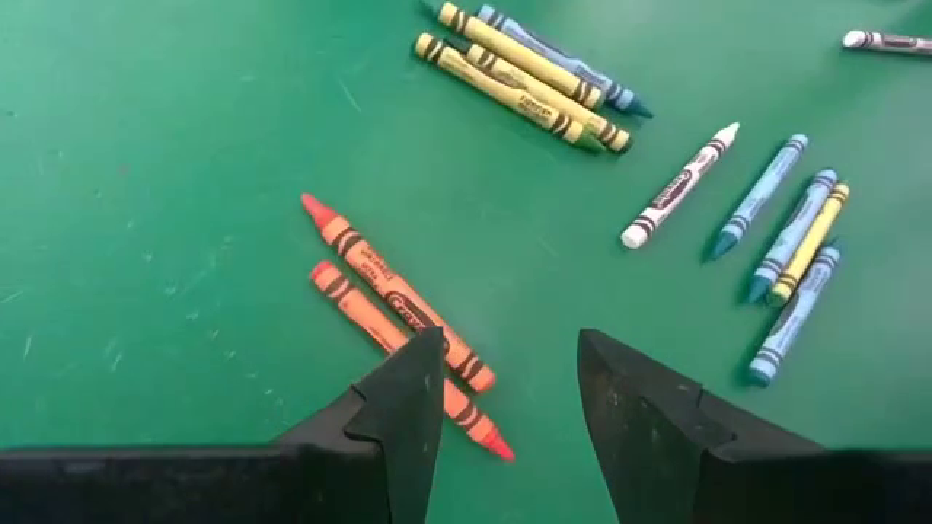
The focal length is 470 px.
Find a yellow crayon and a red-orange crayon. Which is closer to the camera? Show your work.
Yellow crayon: at (431, 50), depth ≈ 19.1 cm
Red-orange crayon: at (412, 307), depth ≈ 16.1 cm
Comparison: 16.1 < 19.1
Answer: red-orange crayon
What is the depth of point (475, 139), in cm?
19.2
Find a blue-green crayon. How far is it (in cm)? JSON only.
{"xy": [788, 155], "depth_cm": 22.5}
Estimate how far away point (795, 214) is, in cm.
21.9
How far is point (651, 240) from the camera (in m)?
0.200
